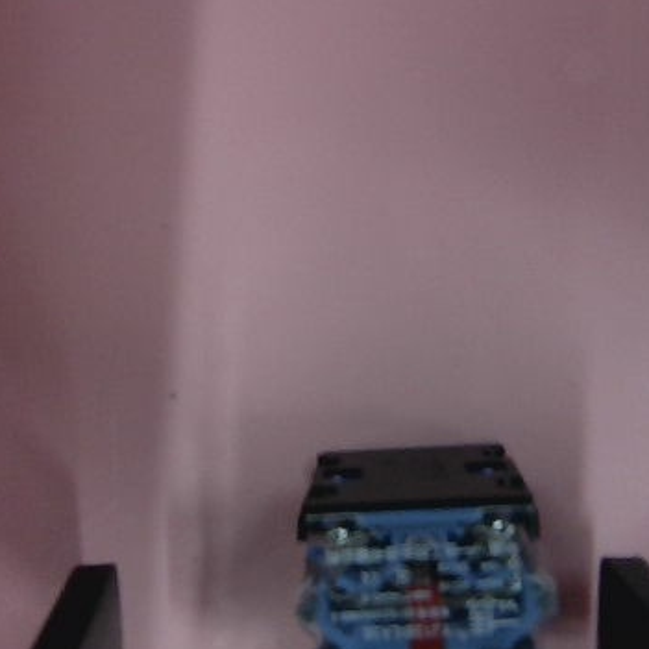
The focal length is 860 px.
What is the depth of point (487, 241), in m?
0.14
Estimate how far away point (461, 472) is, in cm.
13.3
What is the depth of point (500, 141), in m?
0.14
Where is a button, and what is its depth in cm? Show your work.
Pixel: (420, 574)
Endpoints: (306, 581), (551, 581)
Size in the image = 551 − 306 = 245 px
Physical size ≈ 3.5 cm
Distance = focal length × physical size ÷ size in the image = 860 × 3.5 ÷ 245 = 12.3 cm
